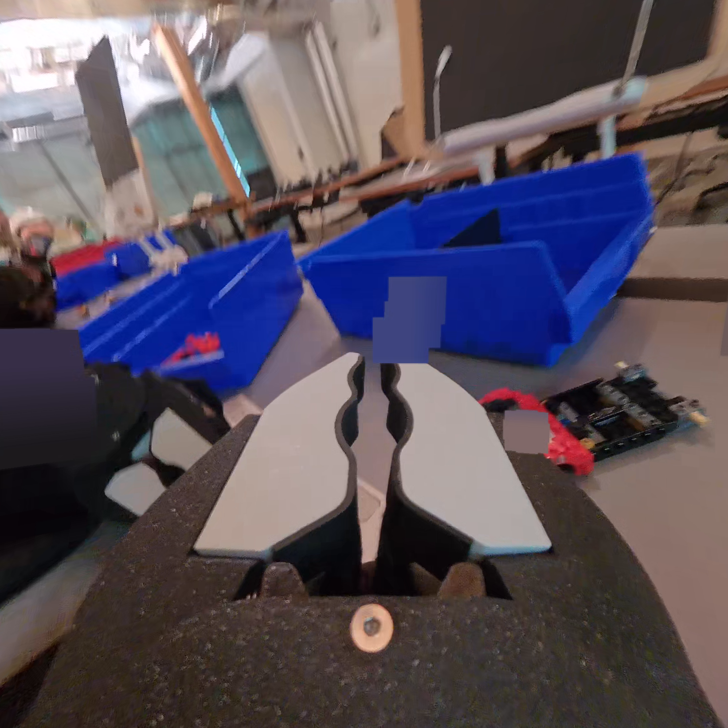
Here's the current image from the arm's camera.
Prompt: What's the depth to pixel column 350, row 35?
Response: It's roughly 482.8 cm from the lens.

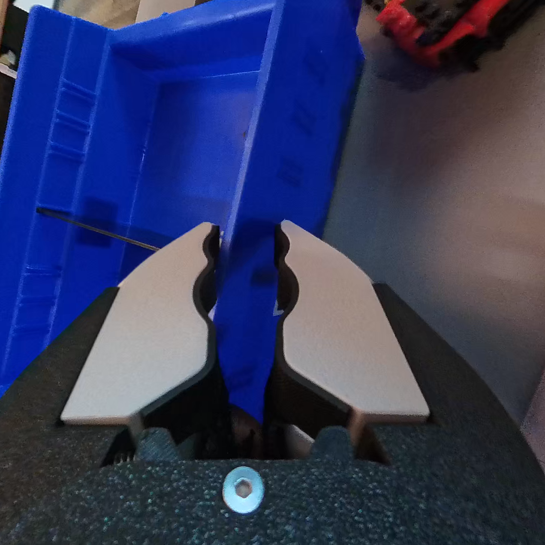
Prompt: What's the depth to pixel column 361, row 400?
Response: It's roughly 6.9 cm from the lens.

